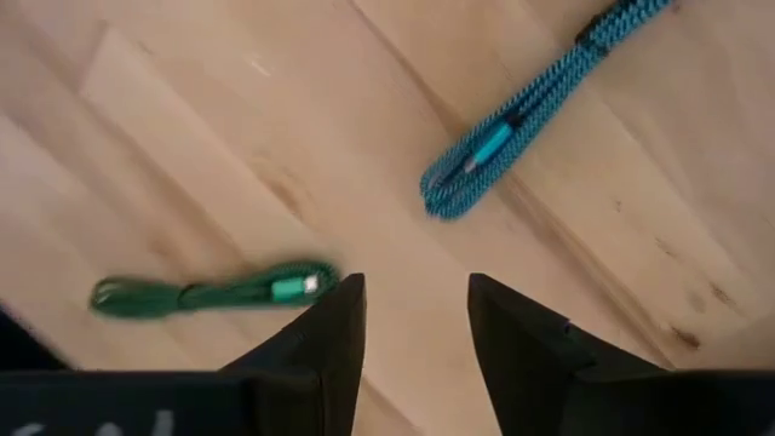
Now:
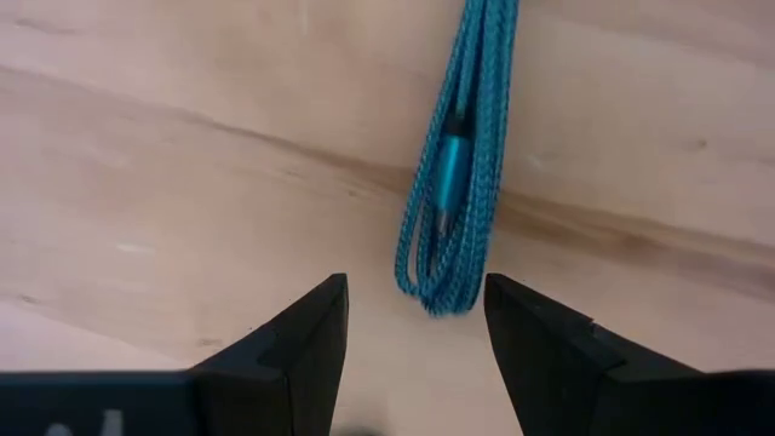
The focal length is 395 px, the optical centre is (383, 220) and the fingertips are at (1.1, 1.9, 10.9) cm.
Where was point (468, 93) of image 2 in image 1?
[531, 104]
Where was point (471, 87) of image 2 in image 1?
[535, 103]
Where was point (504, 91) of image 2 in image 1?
[548, 116]
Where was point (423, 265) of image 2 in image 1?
[440, 180]
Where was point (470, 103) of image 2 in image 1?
[528, 110]
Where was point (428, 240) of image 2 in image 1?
[456, 169]
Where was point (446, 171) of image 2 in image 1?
[490, 139]
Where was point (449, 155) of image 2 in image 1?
[498, 132]
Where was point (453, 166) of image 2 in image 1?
[498, 138]
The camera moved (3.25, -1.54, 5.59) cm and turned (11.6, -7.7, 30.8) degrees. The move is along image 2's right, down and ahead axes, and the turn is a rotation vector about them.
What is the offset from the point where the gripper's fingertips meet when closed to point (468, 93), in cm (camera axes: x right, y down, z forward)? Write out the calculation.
Same point in image 1: (531, 104)
Lens distortion: small
Corrected for the turn = (531, 104) rotated by (-11.6, 7.7, -30.8) degrees = (521, 108)
Shift in x = 521 - 468 = 53 px
Pixels from centre = 521 - 383 = 138 px
Depth = (focal length * move right - pixels from centre * move ahead) / shift = (395 * 3.25 - 138 * 5.59) / 53 = (1283.75 - 771.42) / 53 = 512.33 / 53 = 9.7 cm
Right of the camera = (x - centre x) * depth / focal length = (468 - 383) * 9.7 / 395 = 2.1 cm
Down from the camera = (y - centre y) * depth / focal length = (93 - 220) * 9.7 / 395 = -3.1 cm
From the fingertips = (right, down, depth) - fingertips = (2.1, -3.1, 9.7) - (1.1, 1.9, 10.9) = (1.0, -5.0, -1.2) cm
Between the fingers? no
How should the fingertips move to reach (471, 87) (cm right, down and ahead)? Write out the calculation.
Same point in image 1: (535, 103)
Lens distortion: small
Corrected for the turn = (535, 103) rotated by (-11.6, 7.7, -30.8) degrees = (524, 105)
Shift in x = 524 - 471 = 53 px
Pixels from centre = 524 - 383 = 141 px
Depth = (focal length * move right - pixels from centre * move ahead) / shift = (395 * 3.25 - 141 * 5.59) / 53 = (1283.75 - 788.19) / 53 = 495.56 / 53 = 9.4 cm
Right of the camera = (x - centre x) * depth / focal length = (471 - 383) * 9.4 / 395 = 2.1 cm
Down from the camera = (y - centre y) * depth / focal length = (87 - 220) * 9.4 / 395 = -3.2 cm
From the fingertips = (right, down, depth) - fingertips = (2.1, -3.2, 9.4) - (1.1, 1.9, 10.9) = (1.0, -5.1, -1.5) cm
Between the fingers? no
